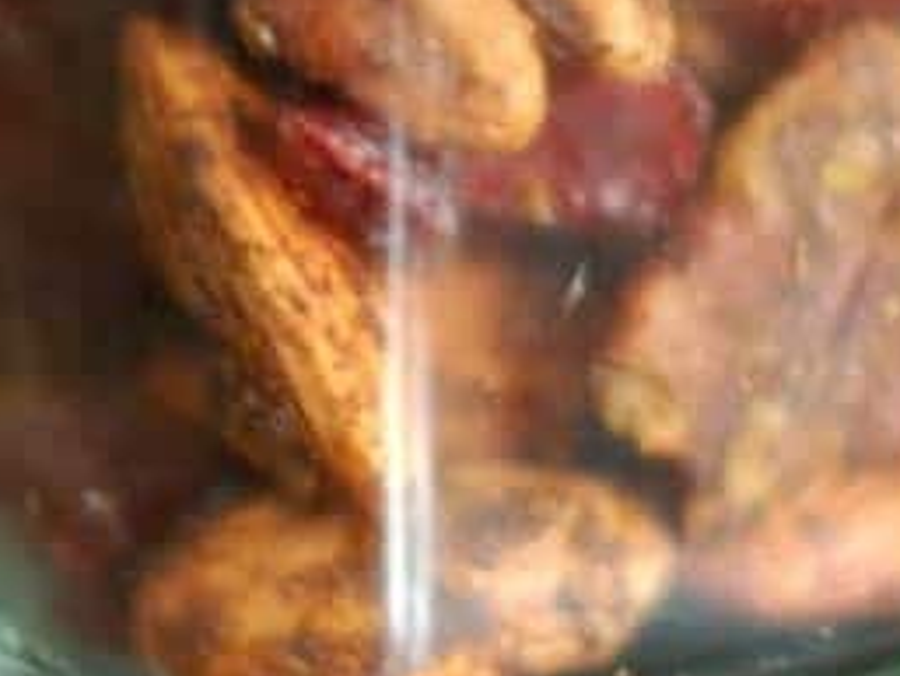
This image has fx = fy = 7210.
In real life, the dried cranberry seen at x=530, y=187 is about 0.7 inches long.
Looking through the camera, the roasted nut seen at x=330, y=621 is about 12.2 inches away.
